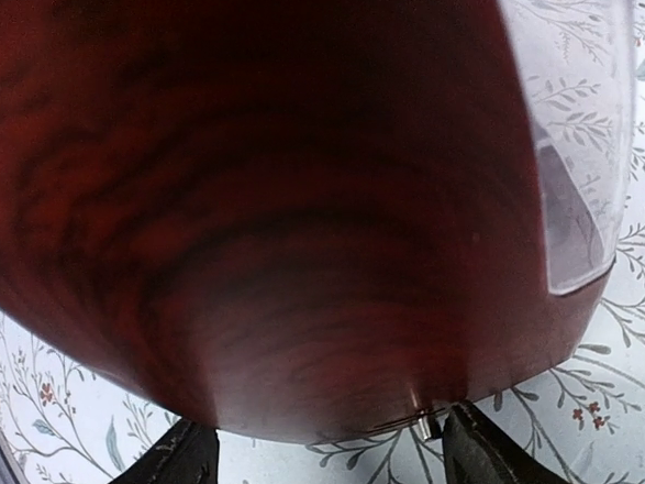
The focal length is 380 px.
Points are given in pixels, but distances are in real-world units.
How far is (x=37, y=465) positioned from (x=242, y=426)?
0.637 ft

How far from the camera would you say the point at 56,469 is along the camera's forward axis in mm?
153

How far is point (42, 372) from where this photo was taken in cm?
18.6

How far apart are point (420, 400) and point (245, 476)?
0.080m

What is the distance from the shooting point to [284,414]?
0.084 metres

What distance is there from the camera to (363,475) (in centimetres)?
11.1

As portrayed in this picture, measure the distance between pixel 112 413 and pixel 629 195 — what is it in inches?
9.93

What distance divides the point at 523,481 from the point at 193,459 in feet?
0.238

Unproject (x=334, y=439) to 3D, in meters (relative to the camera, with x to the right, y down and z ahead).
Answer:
(0.004, 0.065, 0.112)

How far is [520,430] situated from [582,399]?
24 mm

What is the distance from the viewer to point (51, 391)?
0.176 meters

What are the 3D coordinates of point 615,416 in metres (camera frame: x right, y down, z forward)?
(0.096, 0.058, 0.087)

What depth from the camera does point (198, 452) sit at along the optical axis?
3.14 inches

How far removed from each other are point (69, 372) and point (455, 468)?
0.675 feet

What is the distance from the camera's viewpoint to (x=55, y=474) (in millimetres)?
152

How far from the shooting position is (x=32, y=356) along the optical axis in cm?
19.5

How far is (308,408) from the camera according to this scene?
0.269 feet

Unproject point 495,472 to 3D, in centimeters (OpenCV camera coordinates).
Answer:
(3.5, 4.8, 6.2)
